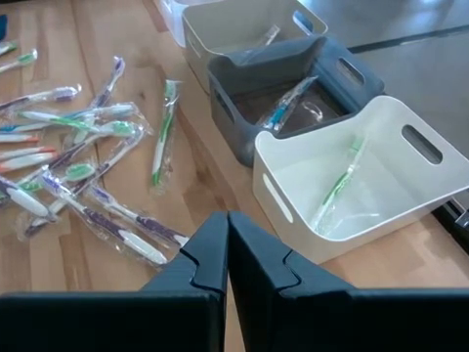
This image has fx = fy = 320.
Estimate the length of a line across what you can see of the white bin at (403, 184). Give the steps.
Real span: about 20.6 cm
Opposite edges: (263, 209), (437, 133)
Apparent span = sqrt((437 - 263)^2 + (209 - 133)^2) = 190 px
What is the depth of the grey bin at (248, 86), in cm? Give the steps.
Real span: about 20.7 cm
Opposite edges: (214, 121), (351, 54)
Apparent span = sqrt((351 - 214)^2 + (121 - 54)^2) = 153 px
Distance from the camera = focal length * real span / apparent span = 320 * 20.7 / 153 = 43.3 cm
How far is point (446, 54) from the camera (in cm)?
200.8
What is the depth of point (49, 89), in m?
0.490
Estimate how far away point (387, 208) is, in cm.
37.1
